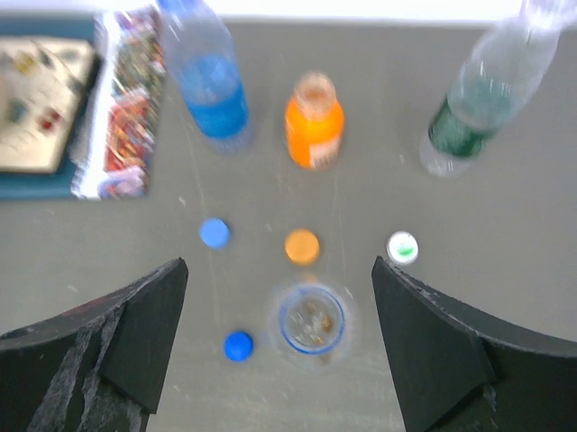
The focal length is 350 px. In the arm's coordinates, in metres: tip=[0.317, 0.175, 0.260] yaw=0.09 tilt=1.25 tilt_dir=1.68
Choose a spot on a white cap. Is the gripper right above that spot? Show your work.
White cap: at (401, 247)
Where the gripper would land: (296, 322)
Error right in the picture ≈ 0.119 m
Error up in the picture ≈ 0.080 m
Picture right, in the arm's axes = (cos(yaw), sin(yaw)) = (cos(0.09), sin(0.09)) = (0.996, 0.090)
Picture up, in the arm's axes = (-sin(yaw), cos(yaw)) = (-0.090, 0.996)
Move = error right * picture right + error up * picture up = 0.119 * (0.996, 0.090) + 0.080 * (-0.090, 0.996) = (0.111, 0.090) m
Target = tip + move = (0.317, 0.175) + (0.111, 0.090) = (0.428, 0.265) m
Distance to move = sqrt(0.111^2 + 0.090^2) = 0.143 m
Lined up (within 0.02 m)? 0.143 >= 0.02, so no
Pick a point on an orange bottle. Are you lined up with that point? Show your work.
Orange bottle: at (313, 116)
Where the gripper would land: (296, 322)
Error right in the picture ≈ 0.021 m
Error up in the picture ≈ 0.191 m
Picture right, in the arm's axes = (cos(yaw), sin(yaw)) = (cos(0.09), sin(0.09)) = (0.996, 0.090)
Picture up, in the arm's axes = (-sin(yaw), cos(yaw)) = (-0.090, 0.996)
Move = error right * picture right + error up * picture up = 0.021 * (0.996, 0.090) + 0.191 * (-0.090, 0.996) = (0.004, 0.192) m
Target = tip + move = (0.317, 0.175) + (0.004, 0.192) = (0.321, 0.367) m
Distance to move = sqrt(0.004^2 + 0.192^2) = 0.192 m
Lined up (within 0.02 m)? 0.192 >= 0.02, so no
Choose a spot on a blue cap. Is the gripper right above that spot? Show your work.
Blue cap: at (239, 346)
Where the gripper would land: (296, 322)
Error right in the picture ≈ -0.058 m
Error up in the picture ≈ -0.025 m
Picture right, in the arm's axes = (cos(yaw), sin(yaw)) = (cos(0.09), sin(0.09)) = (0.996, 0.090)
Picture up, in the arm's axes = (-sin(yaw), cos(yaw)) = (-0.090, 0.996)
Move = error right * picture right + error up * picture up = -0.058 * (0.996, 0.090) + (-0.025) * (-0.090, 0.996) = (-0.056, -0.030) m
Target = tip + move = (0.317, 0.175) + (-0.056, -0.030) = (0.261, 0.145) m
Distance to move = sqrt((-0.056)^2 + (-0.030)^2) = 0.064 m
Lined up (within 0.02 m)? 0.064 >= 0.02, so no
